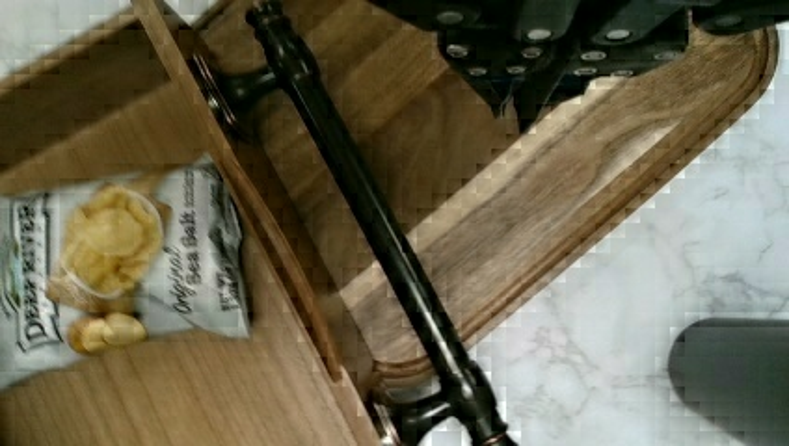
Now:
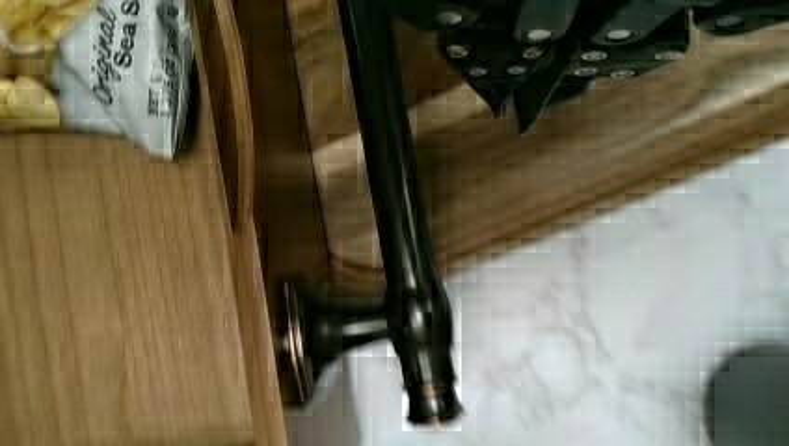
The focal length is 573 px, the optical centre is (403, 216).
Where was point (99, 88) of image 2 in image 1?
[178, 304]
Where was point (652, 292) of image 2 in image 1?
[610, 313]
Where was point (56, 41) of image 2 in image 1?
[136, 281]
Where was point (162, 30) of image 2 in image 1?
[217, 248]
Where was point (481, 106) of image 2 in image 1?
[451, 220]
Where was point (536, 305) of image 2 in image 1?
[536, 348]
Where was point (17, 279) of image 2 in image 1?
out of view
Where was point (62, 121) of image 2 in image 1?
[147, 335]
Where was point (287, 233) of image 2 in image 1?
[357, 366]
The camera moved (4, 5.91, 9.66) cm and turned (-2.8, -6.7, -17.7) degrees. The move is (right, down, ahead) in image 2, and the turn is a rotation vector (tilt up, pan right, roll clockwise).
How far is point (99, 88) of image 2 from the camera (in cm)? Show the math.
Same point in image 1: (178, 304)
Lens distortion: small
Without the rotation = (178, 304) rotated by (2.8, 6.7, 17.7) degrees = (241, 214)
Shift in x = 241 - 99 = 142 px
Pixels from centre = 241 - 403 = -162 px
Depth = (focal length · move right - pixels from centre · move ahead) / shift = (573 · 4 - (-162) · 9.66) / 142 = (2292 - (-1564.92)) / 142 = 3856.92 / 142 = 27.2 cm
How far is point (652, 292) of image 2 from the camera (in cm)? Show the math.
Same point in image 1: (610, 313)
Lens distortion: small
Without the rotation = (610, 313) rotated by (2.8, 6.7, 17.7) degrees = (648, 360)
Shift in y = 360 - 292 = 68 px
Pixels from centre = 360 - 216 = 144 px
Depth = (focal length · move down - pixels from centre · move ahead) / shift = (573 · 5.91 - 144 · 9.66) / 68 = (3386.43 - 1391.04) / 68 = 1995.39 / 68 = 29.3 cm
